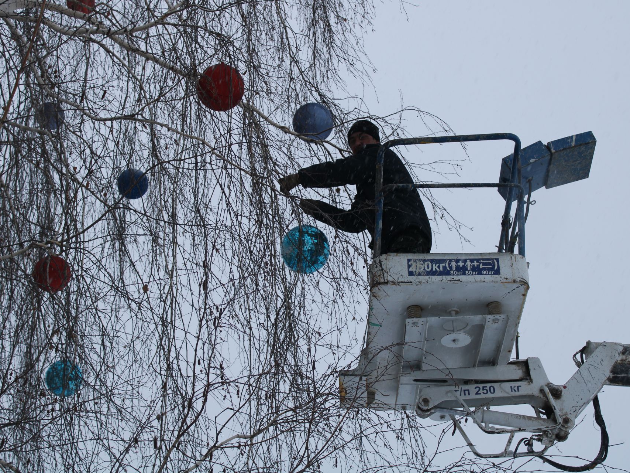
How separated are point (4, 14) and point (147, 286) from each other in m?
1.72

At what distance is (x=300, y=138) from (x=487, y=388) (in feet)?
6.61

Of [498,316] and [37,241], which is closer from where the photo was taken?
[37,241]

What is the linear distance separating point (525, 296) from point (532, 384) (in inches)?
27.4

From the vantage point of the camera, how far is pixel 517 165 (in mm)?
4844

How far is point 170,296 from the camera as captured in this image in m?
3.74

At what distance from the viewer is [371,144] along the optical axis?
4966 mm

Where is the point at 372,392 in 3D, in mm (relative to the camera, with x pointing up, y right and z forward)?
(-994, 366, 4696)

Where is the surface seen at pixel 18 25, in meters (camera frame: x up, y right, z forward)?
(1.30, -1.83, 4.56)

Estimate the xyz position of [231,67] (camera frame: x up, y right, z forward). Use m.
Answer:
(0.93, -0.46, 4.07)

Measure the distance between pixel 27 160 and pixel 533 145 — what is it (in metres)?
3.26

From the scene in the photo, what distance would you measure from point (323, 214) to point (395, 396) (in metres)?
1.47

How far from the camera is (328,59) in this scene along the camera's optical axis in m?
5.26

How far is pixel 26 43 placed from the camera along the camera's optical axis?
410 cm

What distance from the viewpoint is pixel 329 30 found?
5.28 metres

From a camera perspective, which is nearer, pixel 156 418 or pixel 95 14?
pixel 156 418

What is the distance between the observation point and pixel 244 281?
12.7 ft

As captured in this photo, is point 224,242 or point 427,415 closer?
point 224,242

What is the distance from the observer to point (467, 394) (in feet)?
15.6

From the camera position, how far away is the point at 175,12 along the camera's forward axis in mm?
4418

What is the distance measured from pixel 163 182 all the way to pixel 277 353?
4.16 ft
